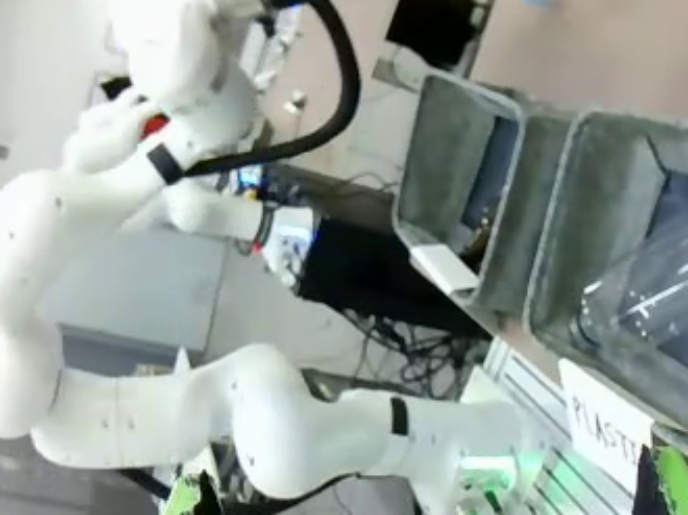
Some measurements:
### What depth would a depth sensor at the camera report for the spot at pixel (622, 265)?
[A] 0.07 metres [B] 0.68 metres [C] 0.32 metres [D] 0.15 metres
B

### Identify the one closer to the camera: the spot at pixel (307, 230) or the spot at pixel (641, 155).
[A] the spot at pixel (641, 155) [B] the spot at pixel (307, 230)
A

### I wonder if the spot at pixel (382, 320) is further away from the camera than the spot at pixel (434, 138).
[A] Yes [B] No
A

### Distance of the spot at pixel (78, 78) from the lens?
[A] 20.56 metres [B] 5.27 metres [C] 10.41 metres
B

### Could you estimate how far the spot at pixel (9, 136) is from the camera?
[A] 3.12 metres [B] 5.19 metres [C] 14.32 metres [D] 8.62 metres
B

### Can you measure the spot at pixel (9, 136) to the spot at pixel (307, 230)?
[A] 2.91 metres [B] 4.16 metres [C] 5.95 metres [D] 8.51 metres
B

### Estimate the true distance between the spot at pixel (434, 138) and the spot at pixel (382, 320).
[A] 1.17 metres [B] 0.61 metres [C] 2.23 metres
A

